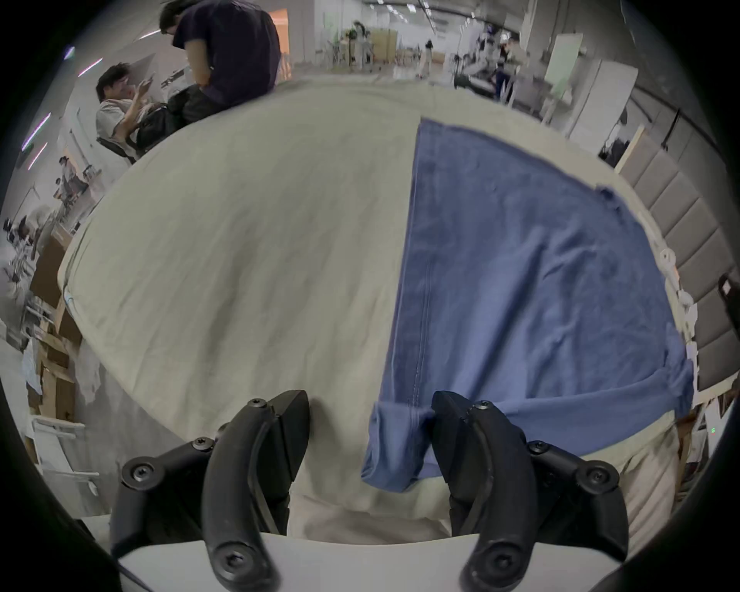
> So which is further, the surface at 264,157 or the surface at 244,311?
surface at 264,157
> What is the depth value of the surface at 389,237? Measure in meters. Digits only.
0.162
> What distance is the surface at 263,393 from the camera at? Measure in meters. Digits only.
0.110
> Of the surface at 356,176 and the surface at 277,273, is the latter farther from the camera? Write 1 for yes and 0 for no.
0
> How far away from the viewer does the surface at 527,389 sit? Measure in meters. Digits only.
0.135
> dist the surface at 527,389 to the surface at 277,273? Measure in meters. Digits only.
0.209
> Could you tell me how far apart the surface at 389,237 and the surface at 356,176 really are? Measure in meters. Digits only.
0.088
